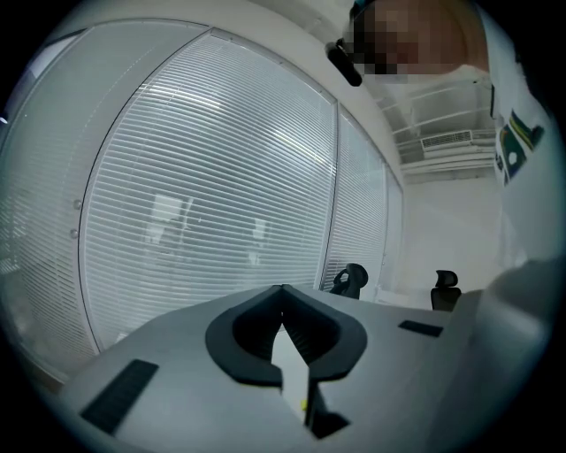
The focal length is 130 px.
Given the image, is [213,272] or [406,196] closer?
[213,272]

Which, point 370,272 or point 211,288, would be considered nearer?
point 211,288

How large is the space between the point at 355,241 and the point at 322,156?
25.36 inches

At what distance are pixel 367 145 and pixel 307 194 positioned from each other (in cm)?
106.7

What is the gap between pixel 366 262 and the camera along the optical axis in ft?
3.45

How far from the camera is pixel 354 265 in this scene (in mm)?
699

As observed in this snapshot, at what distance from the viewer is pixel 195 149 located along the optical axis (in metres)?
0.37

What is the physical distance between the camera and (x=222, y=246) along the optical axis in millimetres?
433

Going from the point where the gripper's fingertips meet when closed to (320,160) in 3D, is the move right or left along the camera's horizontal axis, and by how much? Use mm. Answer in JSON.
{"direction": "right", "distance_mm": 203}

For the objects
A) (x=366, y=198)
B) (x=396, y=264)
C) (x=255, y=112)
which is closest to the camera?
(x=255, y=112)

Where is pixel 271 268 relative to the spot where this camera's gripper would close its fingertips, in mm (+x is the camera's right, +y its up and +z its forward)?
(-59, -130, 431)

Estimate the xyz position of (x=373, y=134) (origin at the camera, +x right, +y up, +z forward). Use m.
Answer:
(1.059, 1.053, 1.209)

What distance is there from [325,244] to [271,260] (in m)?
0.34

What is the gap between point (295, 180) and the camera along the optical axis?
1.973 ft

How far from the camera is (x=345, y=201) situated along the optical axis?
82.6 cm

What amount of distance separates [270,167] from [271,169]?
0.01m

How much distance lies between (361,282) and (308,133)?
923 mm

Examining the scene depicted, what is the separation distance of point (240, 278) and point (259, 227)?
8.07 inches

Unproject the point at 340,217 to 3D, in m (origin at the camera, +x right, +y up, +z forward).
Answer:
(0.362, 0.047, 0.798)

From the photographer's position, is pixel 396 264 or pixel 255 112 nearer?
pixel 255 112

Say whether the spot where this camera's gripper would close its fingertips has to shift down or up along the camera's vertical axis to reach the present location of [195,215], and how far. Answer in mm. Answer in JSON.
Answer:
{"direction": "up", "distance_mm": 83}

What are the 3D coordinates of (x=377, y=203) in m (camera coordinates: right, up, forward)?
(0.944, 0.209, 1.171)

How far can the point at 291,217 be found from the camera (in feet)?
1.94

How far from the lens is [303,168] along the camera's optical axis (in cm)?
62.8

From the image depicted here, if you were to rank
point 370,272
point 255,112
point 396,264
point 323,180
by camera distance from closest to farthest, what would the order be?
point 255,112
point 323,180
point 370,272
point 396,264

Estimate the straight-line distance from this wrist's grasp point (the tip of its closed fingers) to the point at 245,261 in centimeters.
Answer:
40.6

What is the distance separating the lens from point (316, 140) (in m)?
0.68
